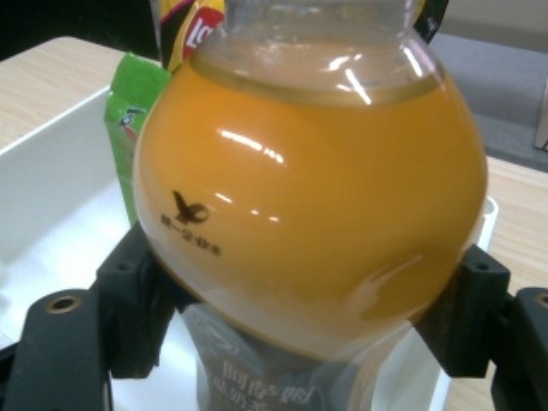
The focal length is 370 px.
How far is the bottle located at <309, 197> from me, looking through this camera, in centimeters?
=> 6 cm from the camera.
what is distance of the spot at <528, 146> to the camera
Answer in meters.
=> Roughly 1.46 m from the viewpoint.
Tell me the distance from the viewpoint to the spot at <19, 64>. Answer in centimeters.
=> 50 cm, roughly.
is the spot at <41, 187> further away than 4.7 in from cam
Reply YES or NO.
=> YES.
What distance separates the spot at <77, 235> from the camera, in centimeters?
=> The camera is 29 cm from the spot at <77, 235>.
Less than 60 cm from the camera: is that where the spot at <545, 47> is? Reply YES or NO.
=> NO.
